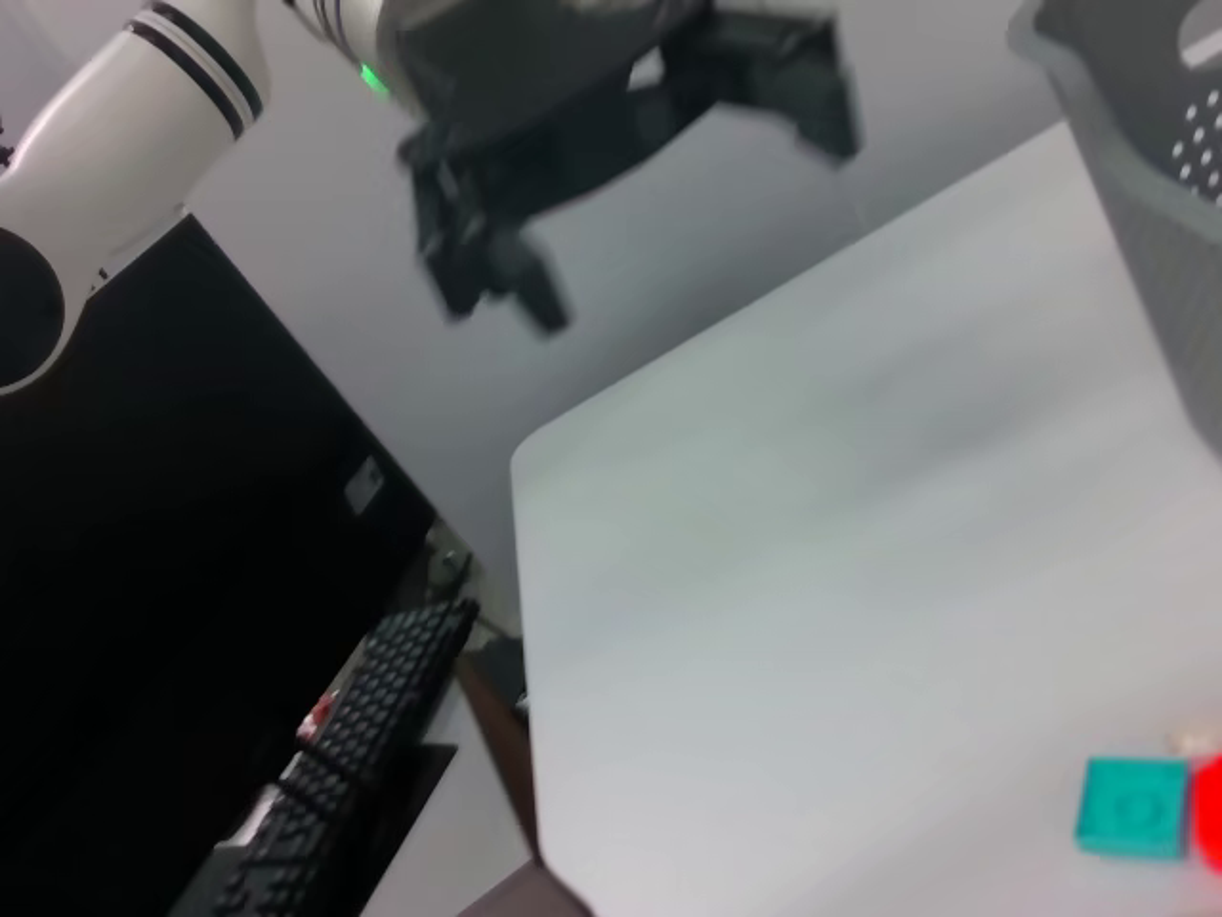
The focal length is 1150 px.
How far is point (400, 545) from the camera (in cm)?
102.0
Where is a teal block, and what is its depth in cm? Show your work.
Location: (1135, 801)
Opposite edges: (1129, 854), (1136, 759)
Span in the image = sqrt((1136 - 1129)^2 + (854 - 759)^2) = 95 px
Real span: about 3.1 cm
Distance = focal length * real span / span in the image = 1150 * 3.1 / 95 = 37.5 cm
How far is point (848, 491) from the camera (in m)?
0.584
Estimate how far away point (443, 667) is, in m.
1.019
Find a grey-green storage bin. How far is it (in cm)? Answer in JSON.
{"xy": [1142, 113], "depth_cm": 46.1}
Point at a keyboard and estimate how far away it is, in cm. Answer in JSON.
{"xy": [388, 698], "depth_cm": 100.0}
